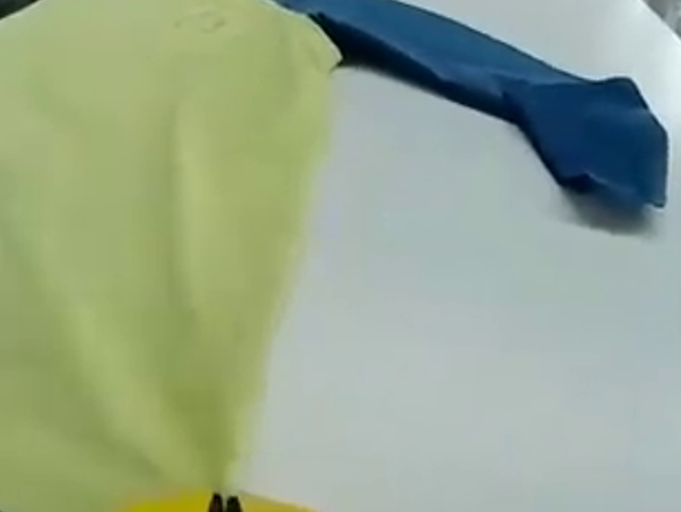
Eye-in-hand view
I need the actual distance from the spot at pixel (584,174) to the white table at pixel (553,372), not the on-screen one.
About 10.8 cm.
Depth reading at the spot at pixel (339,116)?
About 21.2 cm.
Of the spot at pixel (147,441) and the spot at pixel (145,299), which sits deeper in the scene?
The spot at pixel (145,299).
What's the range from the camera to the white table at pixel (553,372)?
About 14.4 cm.
